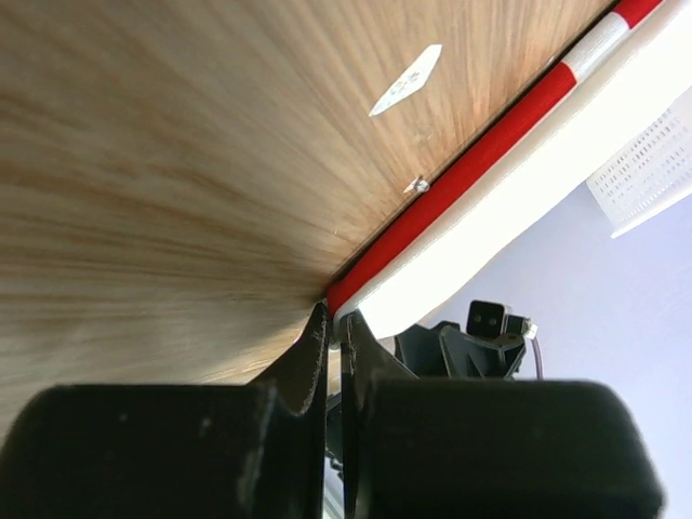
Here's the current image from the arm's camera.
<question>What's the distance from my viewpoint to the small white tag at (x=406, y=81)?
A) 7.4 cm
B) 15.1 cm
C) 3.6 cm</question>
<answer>A)</answer>
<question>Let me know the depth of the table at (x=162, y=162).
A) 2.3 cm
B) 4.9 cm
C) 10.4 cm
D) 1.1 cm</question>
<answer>B)</answer>
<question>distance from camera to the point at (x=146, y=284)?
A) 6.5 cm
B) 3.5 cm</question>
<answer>A)</answer>
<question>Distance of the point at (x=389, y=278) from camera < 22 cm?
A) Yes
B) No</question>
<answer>A)</answer>
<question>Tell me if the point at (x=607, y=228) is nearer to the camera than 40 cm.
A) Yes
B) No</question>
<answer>B)</answer>
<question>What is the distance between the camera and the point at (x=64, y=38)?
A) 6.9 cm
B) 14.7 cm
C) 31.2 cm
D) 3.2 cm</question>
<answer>D)</answer>
